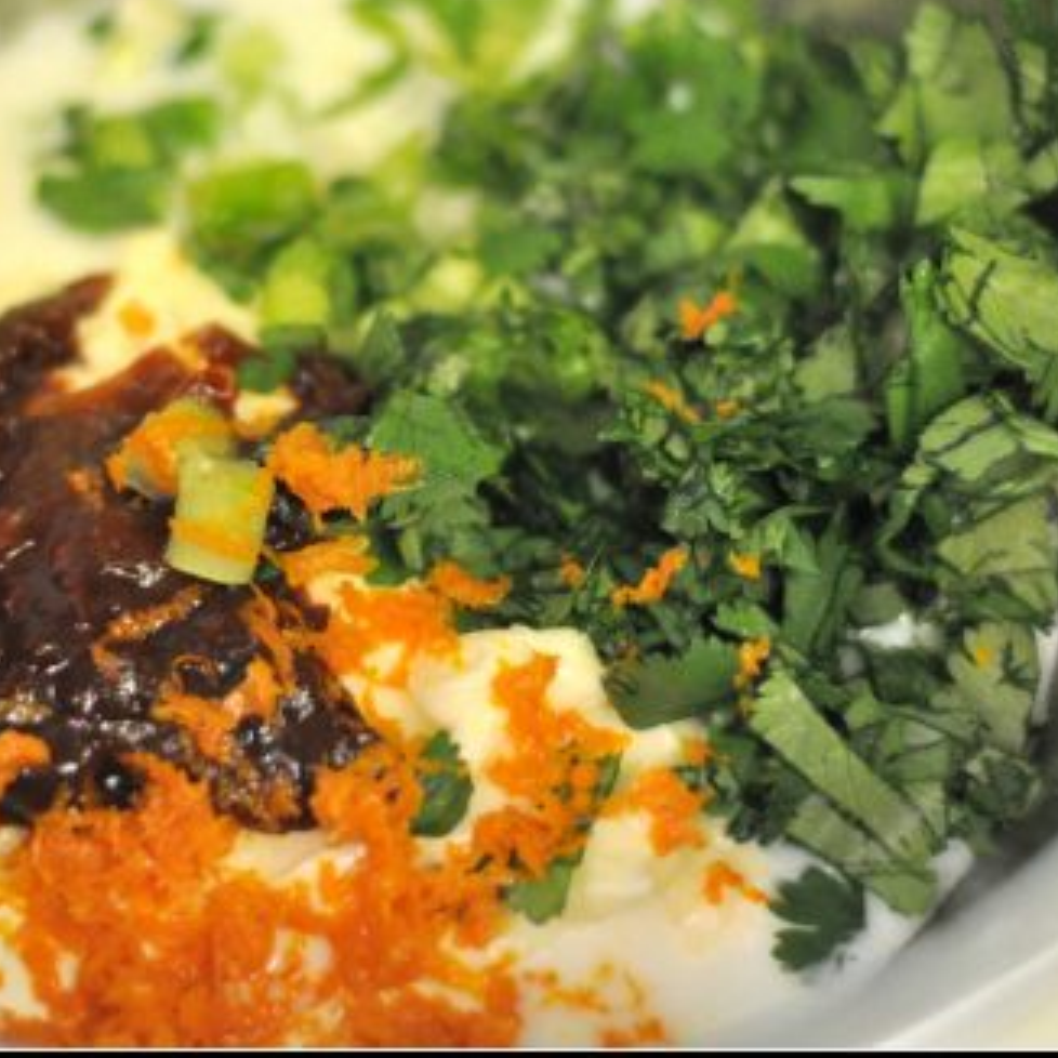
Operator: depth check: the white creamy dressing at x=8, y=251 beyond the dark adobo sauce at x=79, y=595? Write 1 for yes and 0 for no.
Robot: 1
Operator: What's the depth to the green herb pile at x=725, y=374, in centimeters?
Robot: About 23.3 centimeters from the camera.
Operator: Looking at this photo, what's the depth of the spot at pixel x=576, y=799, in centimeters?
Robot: It's about 21.8 centimeters away.
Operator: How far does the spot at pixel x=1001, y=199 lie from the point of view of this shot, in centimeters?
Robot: The spot at pixel x=1001, y=199 sits about 24.2 centimeters away.
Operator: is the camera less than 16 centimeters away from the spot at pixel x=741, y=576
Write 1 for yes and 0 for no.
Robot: 0
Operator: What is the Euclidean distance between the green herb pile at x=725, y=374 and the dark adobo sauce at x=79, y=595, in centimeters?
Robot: Close to 5.3 centimeters.
